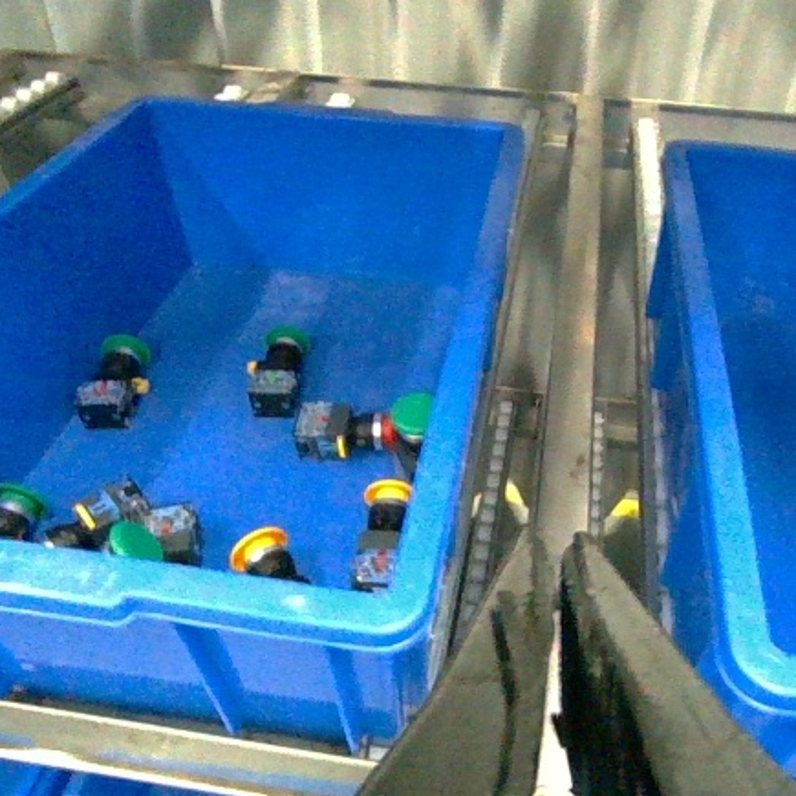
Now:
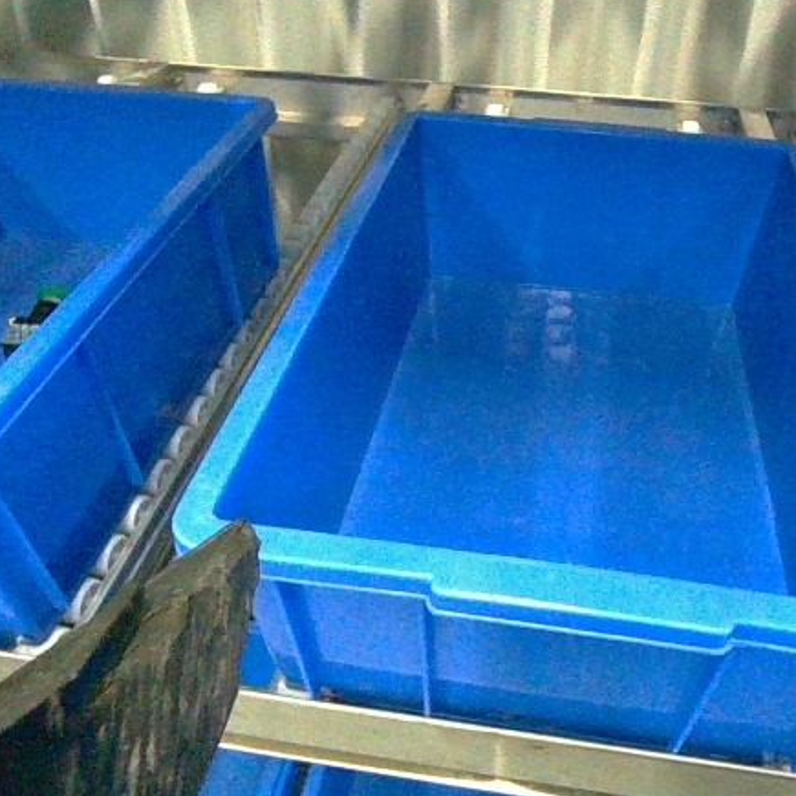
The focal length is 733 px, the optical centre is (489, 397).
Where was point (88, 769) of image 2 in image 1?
on the gripper
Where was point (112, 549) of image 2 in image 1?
hidden
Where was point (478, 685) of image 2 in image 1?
hidden
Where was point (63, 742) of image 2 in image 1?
on the gripper
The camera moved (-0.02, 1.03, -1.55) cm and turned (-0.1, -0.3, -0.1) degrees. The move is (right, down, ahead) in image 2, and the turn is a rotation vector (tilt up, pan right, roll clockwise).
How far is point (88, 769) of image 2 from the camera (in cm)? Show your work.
In image 1: it moves with the camera, so can't triangulate
Depth ≈ 6.5 cm
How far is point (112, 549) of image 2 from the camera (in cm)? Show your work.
In image 1: hidden, so can't triangulate
Depth ≈ 46.4 cm
